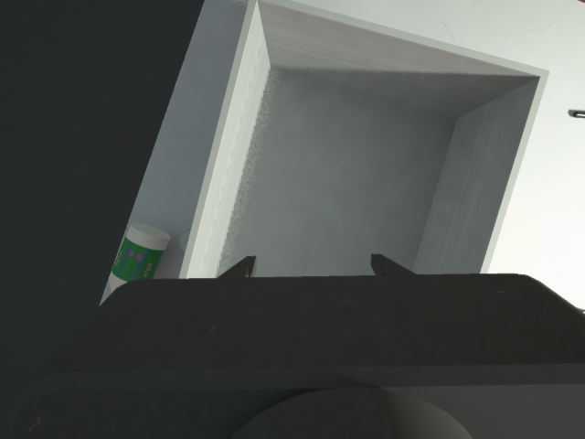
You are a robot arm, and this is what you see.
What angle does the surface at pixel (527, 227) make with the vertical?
90 degrees
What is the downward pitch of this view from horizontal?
87 degrees
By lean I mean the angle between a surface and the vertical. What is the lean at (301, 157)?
90 degrees
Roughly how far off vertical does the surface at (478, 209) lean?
0 degrees
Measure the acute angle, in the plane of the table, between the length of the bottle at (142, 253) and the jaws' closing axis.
65 degrees
